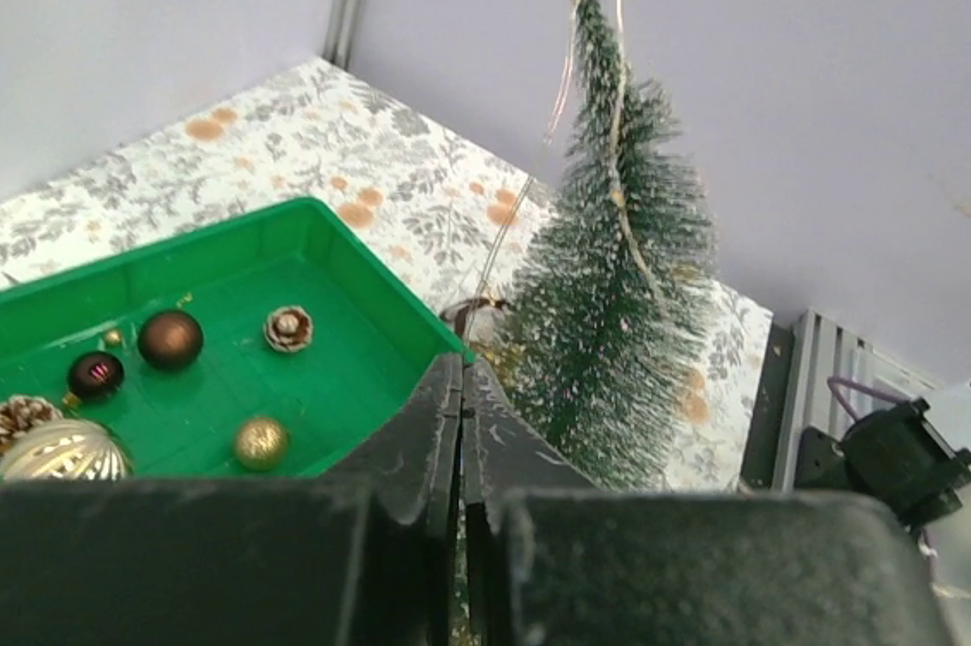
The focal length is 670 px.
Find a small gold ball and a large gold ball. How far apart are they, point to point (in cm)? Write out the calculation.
Small gold ball: at (260, 440), depth ~ 47.5 cm
Large gold ball: at (62, 452), depth ~ 39.2 cm
Gap across the image ~ 9.2 cm
Depth gap = 47.5 - 39.2 = 8.3 cm
Distance = sqrt(gap across the image**2 + depth gap**2) = sqrt(9.2**2 + 8.3**2) = 12.4 cm
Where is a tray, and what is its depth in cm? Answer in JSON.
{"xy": [346, 239], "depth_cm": 61.3}
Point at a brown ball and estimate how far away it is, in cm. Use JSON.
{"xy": [170, 337], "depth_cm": 50.5}
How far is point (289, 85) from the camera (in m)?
0.872
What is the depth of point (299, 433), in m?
0.526
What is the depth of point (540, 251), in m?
0.307
